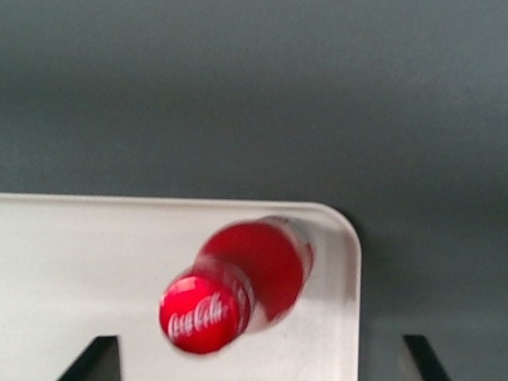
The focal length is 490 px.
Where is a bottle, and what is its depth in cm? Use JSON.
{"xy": [247, 274], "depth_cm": 21.6}
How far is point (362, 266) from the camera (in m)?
0.338
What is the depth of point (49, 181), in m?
0.357
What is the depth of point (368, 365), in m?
0.335
